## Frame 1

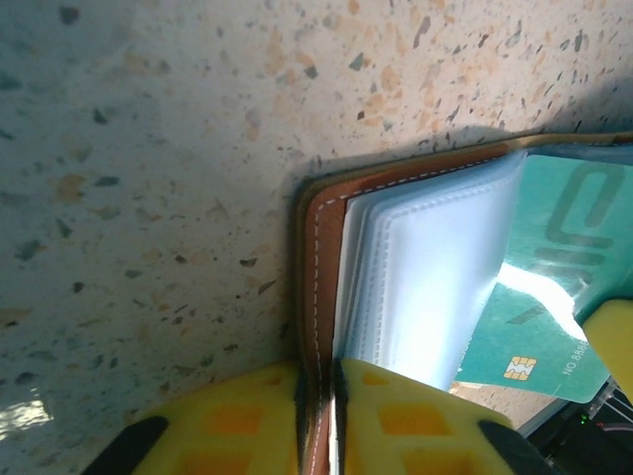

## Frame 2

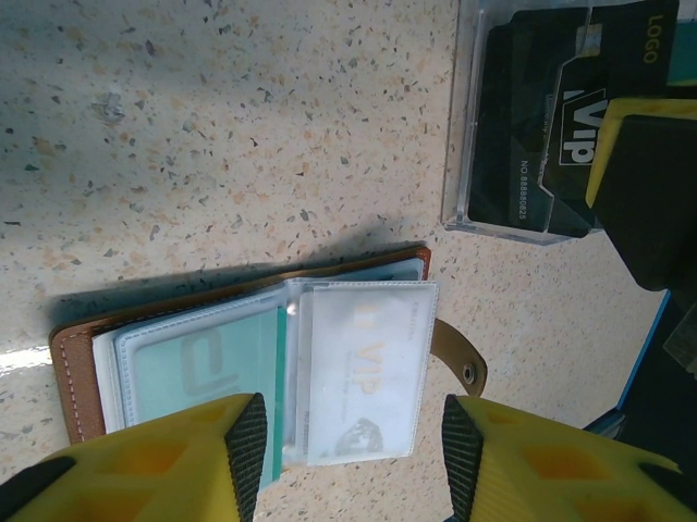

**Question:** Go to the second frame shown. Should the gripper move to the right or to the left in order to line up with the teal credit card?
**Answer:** left

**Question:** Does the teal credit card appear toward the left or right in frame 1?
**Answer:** right

